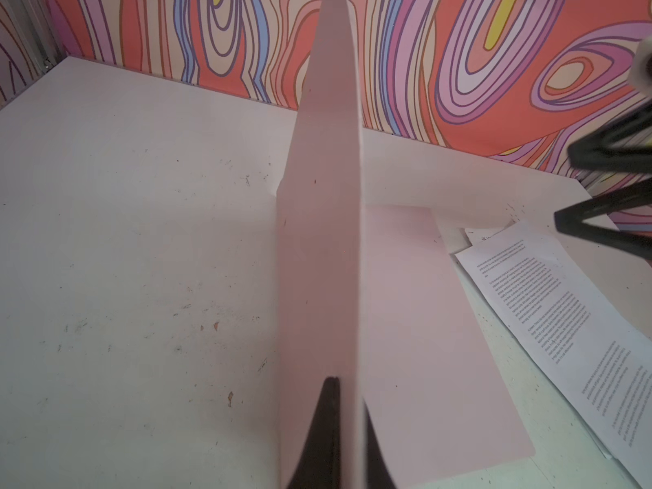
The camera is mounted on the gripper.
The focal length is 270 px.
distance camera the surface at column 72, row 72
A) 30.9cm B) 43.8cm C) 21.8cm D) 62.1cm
B)

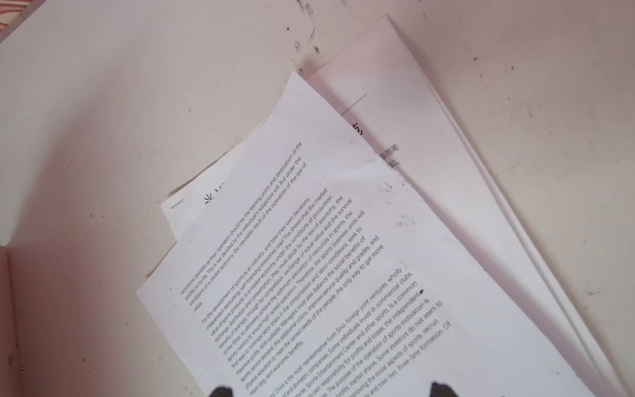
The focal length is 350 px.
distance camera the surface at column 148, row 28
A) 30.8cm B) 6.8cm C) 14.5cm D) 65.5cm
A)

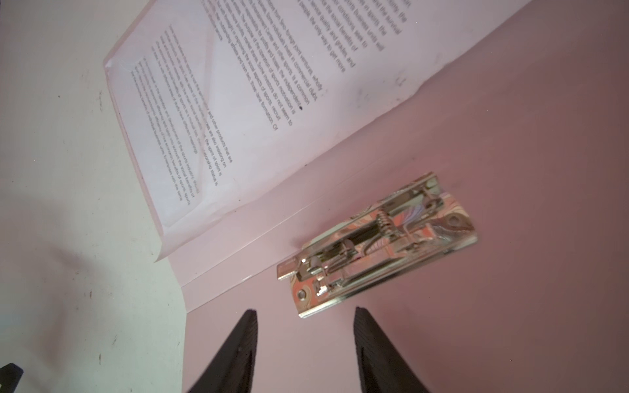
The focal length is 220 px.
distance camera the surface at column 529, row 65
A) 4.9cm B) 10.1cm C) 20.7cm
B)

